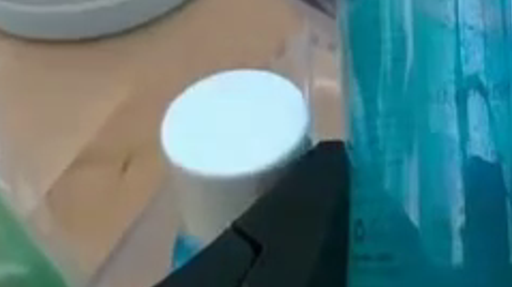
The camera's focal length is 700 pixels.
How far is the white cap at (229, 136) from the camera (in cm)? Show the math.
Physical size ≈ 2.2 cm
Edges: (173, 189), (289, 81)
Size in pixels = √((289 - 173)² + (189 - 81)²) = 158 px
Distance = focal length × physical size / size in pixels = 700 × 2.2 / 158 = 9.7 cm
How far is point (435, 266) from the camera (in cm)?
8.4
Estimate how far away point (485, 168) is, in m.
0.09
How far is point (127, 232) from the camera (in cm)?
19.6
